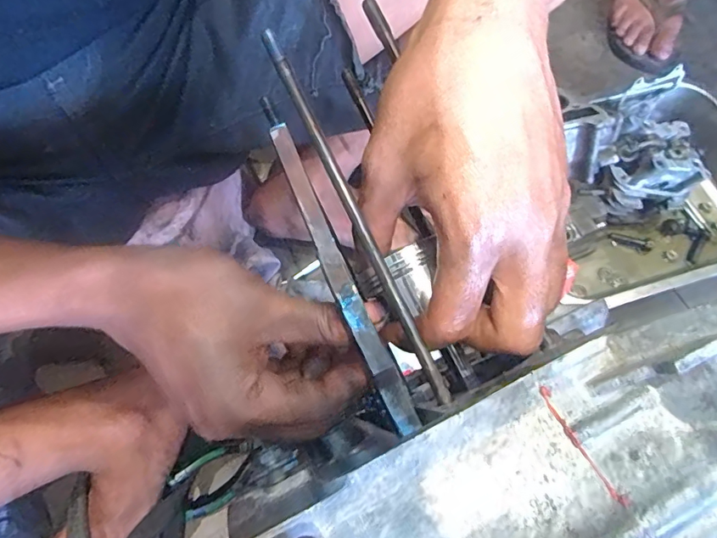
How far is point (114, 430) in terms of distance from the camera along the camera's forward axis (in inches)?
15.09

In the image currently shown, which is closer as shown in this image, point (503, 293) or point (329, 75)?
point (503, 293)

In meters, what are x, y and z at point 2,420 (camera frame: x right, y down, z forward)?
(-0.255, 0.108, 0.332)

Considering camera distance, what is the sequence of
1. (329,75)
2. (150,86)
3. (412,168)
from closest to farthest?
1. (412,168)
2. (150,86)
3. (329,75)

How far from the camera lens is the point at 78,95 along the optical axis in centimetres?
30.7

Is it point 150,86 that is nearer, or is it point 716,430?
point 716,430

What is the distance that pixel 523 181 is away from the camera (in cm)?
17.5

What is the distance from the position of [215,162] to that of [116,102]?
3.64 inches

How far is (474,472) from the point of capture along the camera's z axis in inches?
6.36

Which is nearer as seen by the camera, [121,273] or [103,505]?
[121,273]

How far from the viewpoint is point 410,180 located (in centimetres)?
18.9

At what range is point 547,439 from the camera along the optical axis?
0.169 meters

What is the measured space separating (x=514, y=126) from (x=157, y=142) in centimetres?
29.0

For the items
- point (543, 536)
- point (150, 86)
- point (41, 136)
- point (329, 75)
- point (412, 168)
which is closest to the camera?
point (543, 536)

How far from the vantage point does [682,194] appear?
605mm

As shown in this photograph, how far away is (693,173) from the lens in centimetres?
58.1

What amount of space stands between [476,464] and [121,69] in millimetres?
333

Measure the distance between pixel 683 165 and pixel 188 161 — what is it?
0.539m

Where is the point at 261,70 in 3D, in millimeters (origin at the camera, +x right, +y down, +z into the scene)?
(-77, -156, 376)

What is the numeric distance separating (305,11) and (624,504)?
14.20 inches

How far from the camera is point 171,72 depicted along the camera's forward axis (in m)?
0.355

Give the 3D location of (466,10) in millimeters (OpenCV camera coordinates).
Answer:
(38, -92, 174)

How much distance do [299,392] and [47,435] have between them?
0.838ft
